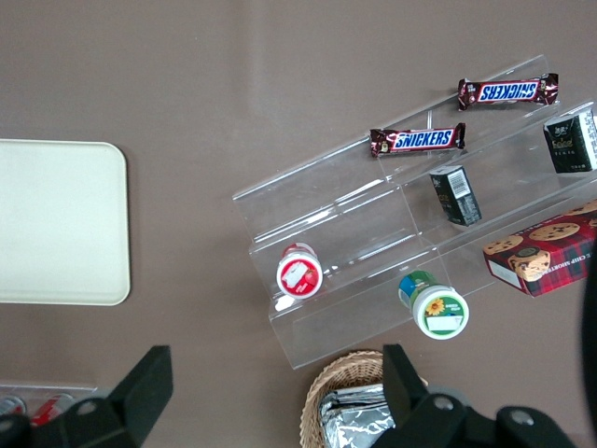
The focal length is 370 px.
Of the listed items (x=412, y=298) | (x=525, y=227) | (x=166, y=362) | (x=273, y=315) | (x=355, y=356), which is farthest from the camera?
(x=355, y=356)

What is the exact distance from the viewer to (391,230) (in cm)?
59.1

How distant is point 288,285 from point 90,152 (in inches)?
15.46

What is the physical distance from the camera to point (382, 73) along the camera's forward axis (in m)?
0.56

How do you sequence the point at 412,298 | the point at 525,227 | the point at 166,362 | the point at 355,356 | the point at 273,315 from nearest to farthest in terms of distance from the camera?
1. the point at 166,362
2. the point at 412,298
3. the point at 273,315
4. the point at 525,227
5. the point at 355,356

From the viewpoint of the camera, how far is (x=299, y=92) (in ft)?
1.84

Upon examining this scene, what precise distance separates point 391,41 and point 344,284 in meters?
0.37

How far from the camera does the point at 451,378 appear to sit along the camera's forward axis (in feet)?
2.04

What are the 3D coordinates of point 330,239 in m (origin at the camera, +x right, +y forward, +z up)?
(0.042, 0.590, -0.029)

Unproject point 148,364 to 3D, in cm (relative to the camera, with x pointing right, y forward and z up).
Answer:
(-5.2, 12.4, -4.8)

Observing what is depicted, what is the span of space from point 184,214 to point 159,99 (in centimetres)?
17.7

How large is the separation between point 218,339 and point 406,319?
1.007 feet

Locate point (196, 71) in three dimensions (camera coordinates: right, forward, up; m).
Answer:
(-0.161, 0.555, 0.224)

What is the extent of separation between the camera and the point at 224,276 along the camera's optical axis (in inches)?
23.58

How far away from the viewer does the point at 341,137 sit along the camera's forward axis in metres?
0.57

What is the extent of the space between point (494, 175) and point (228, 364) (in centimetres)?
52.6

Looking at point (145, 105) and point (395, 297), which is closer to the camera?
point (395, 297)

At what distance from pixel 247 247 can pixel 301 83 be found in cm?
26.6

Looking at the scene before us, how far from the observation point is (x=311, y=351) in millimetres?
505

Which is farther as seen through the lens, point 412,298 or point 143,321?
point 143,321

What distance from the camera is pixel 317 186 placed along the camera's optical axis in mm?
573

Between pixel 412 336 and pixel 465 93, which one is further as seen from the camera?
pixel 412 336

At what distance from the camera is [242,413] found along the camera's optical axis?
63.1 cm
